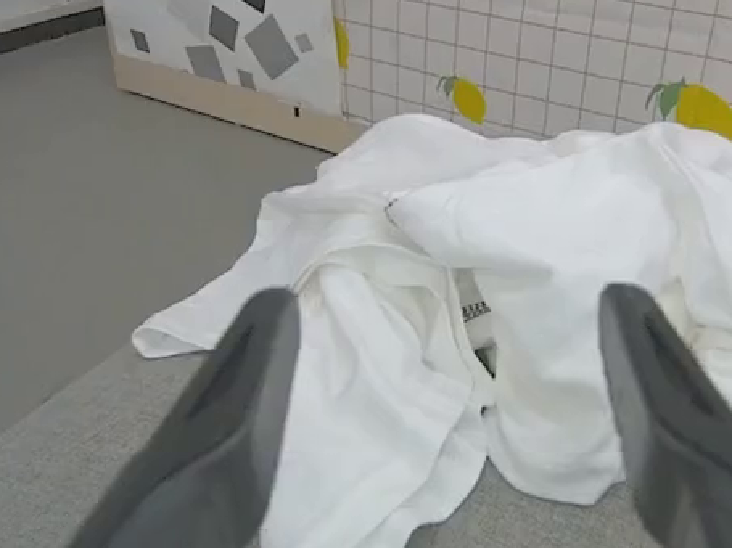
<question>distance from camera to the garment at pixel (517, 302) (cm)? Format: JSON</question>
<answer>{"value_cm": 28}</answer>
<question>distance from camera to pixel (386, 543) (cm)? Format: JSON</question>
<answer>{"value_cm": 24}</answer>
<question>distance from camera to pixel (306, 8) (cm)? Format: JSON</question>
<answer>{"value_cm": 125}</answer>
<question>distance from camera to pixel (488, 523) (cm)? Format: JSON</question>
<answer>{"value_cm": 26}</answer>
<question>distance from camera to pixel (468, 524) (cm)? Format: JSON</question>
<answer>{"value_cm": 26}</answer>
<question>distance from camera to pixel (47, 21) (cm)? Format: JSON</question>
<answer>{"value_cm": 187}</answer>
